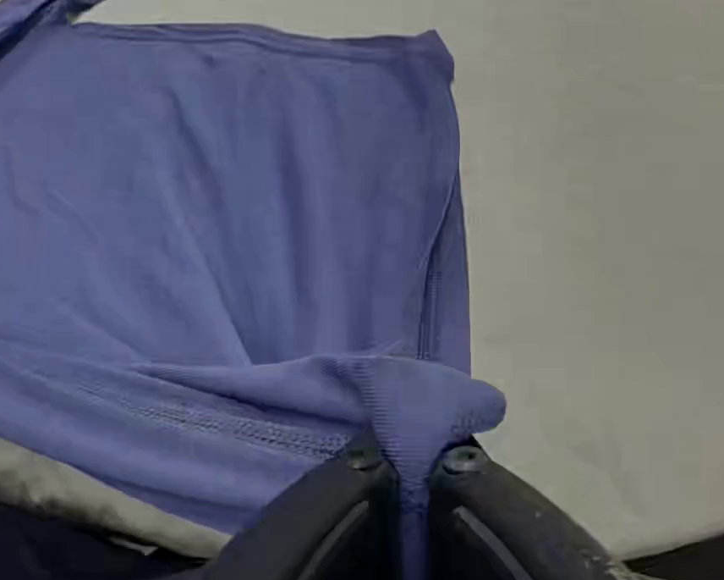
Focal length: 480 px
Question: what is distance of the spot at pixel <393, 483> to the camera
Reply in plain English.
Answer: Measured from the camera, the spot at pixel <393, 483> is 3.7 in away.

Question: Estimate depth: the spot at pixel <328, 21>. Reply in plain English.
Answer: Looking through the camera, the spot at pixel <328, 21> is about 14.8 in away.

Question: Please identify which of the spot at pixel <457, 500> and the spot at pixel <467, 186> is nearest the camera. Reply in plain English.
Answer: When the spot at pixel <457, 500> and the spot at pixel <467, 186> are compared by distance to the camera, the closer is the spot at pixel <457, 500>.

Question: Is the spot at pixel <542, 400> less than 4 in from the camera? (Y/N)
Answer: N

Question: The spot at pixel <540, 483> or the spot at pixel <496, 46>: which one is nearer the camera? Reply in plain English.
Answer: Of the spot at pixel <540, 483> and the spot at pixel <496, 46>, the lower depth value goes to the spot at pixel <540, 483>.

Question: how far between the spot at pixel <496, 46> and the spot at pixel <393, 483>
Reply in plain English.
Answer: The vector from the spot at pixel <496, 46> to the spot at pixel <393, 483> has a length of 15.5 in.

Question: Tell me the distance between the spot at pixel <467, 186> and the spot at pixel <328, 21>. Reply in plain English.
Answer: The distance from the spot at pixel <467, 186> to the spot at pixel <328, 21> is 8.6 in.

